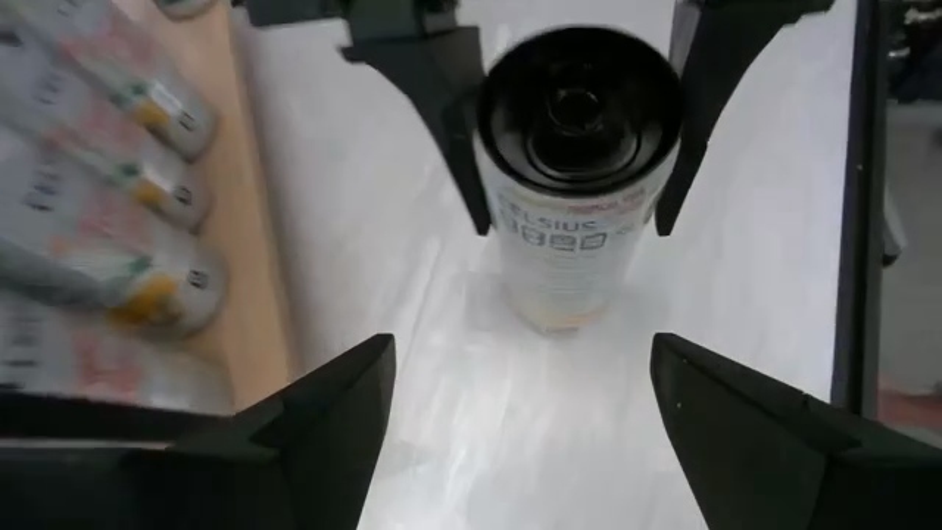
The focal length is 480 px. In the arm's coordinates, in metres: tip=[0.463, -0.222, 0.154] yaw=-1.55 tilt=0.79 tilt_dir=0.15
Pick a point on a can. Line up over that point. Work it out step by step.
Can: pixel (90, 30)
Where the gripper would land: (534, 430)
Offset right in the image ~ -0.196 m
Offset up in the image ~ 0.167 m
Image right, in the arm's axes = (cos(yaw), sin(yaw)) = (cos(-1.55), sin(-1.55)) = (0.021, -1.000)
Image up, in the arm's axes = (-sin(yaw), cos(yaw)) = (1.000, 0.021)
Move = offset right * image right + offset up * image up = -0.196 * (0.021, -1.000) + 0.167 * (1.000, 0.021) = (0.163, 0.200) m
Goal = tip + move = (0.463, -0.222) + (0.163, 0.200) = (0.626, -0.022) m
Length of the move = sqrt(0.163**2 + 0.200**2) = 0.258 m
Lined up before the move (within 0.02 m)? 0.258 >= 0.02, so no
